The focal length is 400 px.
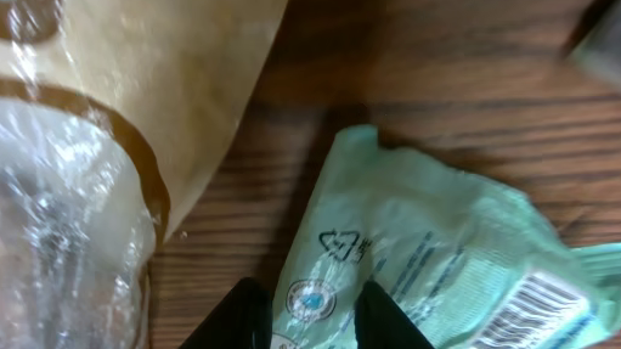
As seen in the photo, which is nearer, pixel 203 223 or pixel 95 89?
pixel 95 89

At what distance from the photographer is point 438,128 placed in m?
0.098

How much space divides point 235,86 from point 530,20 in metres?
0.068

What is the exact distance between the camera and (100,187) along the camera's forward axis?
3.81 inches

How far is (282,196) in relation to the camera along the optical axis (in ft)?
0.364

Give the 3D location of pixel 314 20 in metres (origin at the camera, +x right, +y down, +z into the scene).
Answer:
(0.001, -0.035, 0.087)

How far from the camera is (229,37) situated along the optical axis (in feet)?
0.284

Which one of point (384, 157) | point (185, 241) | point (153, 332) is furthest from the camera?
point (153, 332)

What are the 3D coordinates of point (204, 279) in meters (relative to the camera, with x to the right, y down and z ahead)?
(-0.034, 0.034, 0.129)

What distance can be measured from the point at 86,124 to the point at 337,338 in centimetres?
7.9

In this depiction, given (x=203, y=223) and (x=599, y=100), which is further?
(x=203, y=223)

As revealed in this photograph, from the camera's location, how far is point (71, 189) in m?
0.096

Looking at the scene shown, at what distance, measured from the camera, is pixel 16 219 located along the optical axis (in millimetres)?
98

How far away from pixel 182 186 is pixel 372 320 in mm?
57

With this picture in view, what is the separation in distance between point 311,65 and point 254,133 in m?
0.023

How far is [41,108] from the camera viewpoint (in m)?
0.088

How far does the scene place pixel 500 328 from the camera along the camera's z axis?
9.3 cm

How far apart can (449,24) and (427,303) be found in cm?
6.3

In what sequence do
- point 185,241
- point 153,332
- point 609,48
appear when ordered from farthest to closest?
point 153,332, point 185,241, point 609,48

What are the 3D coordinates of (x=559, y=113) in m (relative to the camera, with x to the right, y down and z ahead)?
(0.060, -0.015, 0.094)

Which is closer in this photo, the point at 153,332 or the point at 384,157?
the point at 384,157

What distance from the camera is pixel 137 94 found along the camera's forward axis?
90 millimetres

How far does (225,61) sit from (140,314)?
0.259 ft
